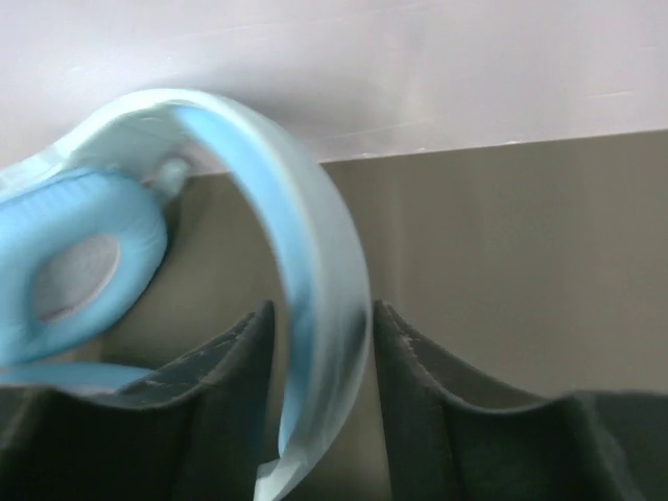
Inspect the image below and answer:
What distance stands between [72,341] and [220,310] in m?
0.072

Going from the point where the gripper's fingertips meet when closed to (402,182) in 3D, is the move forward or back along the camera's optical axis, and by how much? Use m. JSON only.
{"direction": "forward", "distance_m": 0.077}

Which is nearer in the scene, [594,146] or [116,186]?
[116,186]

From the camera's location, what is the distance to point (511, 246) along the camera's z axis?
0.675ft

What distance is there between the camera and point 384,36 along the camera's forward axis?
15.2 centimetres

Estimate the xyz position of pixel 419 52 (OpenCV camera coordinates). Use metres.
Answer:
(0.034, -0.079, 0.160)

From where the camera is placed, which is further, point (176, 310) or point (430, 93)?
point (176, 310)

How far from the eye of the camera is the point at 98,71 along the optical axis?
0.169 m

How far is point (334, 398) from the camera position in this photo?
0.142 m

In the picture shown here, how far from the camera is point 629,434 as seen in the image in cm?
3.2

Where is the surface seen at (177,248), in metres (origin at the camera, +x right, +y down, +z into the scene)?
(-0.093, -0.003, 0.243)

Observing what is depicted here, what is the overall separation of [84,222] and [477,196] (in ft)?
0.610

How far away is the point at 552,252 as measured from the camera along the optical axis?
0.201 metres

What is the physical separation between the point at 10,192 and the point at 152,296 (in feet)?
0.324

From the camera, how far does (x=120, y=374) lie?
0.661 feet

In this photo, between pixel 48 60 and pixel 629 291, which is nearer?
pixel 48 60

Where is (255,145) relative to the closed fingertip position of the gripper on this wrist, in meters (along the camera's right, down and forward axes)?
(-0.024, -0.058, -0.007)

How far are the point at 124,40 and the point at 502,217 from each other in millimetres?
186

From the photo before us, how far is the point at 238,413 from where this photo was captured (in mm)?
83

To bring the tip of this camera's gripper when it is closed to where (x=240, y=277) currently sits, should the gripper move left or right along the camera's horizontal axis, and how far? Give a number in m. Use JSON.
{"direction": "left", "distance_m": 0.049}

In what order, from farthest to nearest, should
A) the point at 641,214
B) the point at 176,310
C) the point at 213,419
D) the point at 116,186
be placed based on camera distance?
1. the point at 176,310
2. the point at 641,214
3. the point at 116,186
4. the point at 213,419

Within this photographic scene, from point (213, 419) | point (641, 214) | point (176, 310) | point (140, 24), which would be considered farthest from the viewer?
point (176, 310)

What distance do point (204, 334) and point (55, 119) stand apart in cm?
13.3

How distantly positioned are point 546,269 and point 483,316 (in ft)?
0.126

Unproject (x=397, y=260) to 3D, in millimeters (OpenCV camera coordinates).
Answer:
(33, 3, 216)

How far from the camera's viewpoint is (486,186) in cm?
21.6

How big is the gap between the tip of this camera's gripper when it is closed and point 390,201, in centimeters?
9.6
